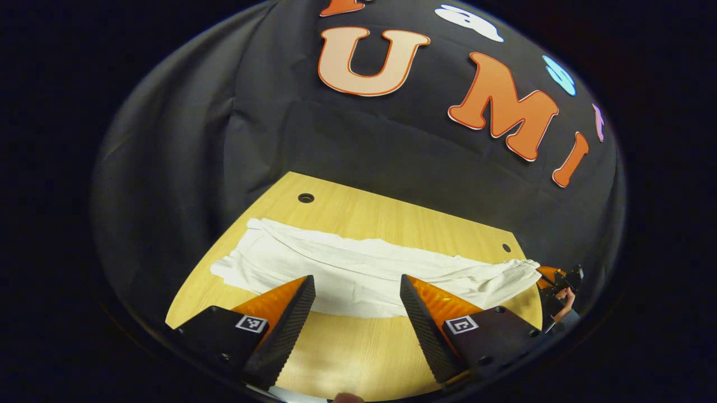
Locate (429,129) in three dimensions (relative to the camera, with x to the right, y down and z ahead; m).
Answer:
(0.210, -0.252, 0.454)

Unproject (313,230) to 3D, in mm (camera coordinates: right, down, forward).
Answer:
(-120, 79, 472)

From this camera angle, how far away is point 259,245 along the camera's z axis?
382mm

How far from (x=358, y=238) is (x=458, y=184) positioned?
0.417 meters

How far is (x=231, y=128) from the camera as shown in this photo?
469mm

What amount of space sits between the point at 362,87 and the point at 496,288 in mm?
754

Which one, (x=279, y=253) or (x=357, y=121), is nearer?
(x=279, y=253)

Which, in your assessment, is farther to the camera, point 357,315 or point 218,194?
point 218,194

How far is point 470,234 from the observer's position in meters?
0.623

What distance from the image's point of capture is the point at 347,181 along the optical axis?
709 millimetres

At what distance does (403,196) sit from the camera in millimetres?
697

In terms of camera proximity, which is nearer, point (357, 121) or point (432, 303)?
point (432, 303)

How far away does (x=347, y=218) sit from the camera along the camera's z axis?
56.1 centimetres

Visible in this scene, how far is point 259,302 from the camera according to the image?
87mm

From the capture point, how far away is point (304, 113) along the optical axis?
1.661ft

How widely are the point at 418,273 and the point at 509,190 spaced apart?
1.682 feet

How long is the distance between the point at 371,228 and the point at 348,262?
16.9 cm

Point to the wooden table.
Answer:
(364, 347)
